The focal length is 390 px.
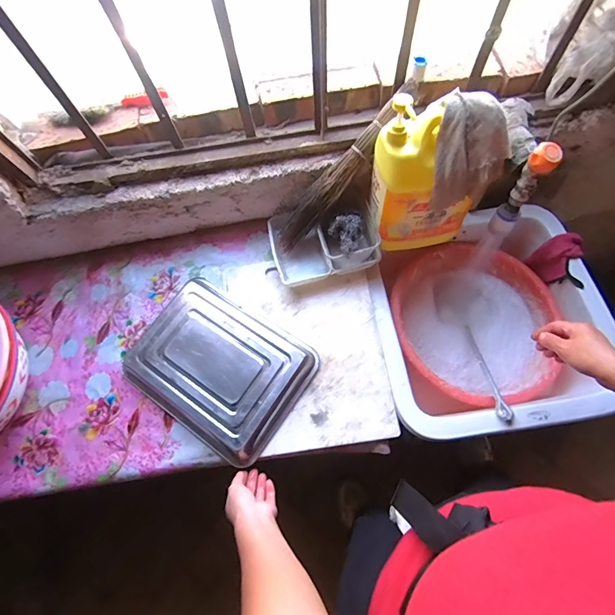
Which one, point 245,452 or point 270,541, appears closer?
point 270,541

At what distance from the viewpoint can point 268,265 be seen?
0.829 meters

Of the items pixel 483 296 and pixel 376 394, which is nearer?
pixel 376 394

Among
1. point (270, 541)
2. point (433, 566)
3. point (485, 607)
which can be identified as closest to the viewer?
point (485, 607)

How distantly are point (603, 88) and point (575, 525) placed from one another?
0.789 meters

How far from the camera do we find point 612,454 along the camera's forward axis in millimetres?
1166

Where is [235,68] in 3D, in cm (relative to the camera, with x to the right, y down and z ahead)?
(-11.6, -38.7, 62.3)

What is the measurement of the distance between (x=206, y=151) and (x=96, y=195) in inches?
9.37

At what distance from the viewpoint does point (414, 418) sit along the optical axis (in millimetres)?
695

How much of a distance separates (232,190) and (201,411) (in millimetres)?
429

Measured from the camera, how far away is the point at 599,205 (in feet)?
3.392

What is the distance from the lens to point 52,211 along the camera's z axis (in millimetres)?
751

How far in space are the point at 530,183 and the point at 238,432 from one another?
636 mm

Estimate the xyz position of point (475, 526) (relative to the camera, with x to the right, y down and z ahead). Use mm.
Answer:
(144, 187, 329)

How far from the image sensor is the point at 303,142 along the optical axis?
742 millimetres

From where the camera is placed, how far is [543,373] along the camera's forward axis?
0.773 meters

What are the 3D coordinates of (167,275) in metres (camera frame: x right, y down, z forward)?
(-0.308, -0.071, 0.848)

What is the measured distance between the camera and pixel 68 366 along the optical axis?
0.784m

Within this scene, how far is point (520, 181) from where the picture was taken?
0.622 metres

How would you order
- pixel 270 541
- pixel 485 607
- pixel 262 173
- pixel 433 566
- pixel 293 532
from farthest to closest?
pixel 293 532 → pixel 262 173 → pixel 270 541 → pixel 433 566 → pixel 485 607

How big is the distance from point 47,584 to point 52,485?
29.80 inches

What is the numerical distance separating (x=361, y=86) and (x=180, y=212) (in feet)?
1.447

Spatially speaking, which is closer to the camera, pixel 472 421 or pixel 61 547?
pixel 472 421
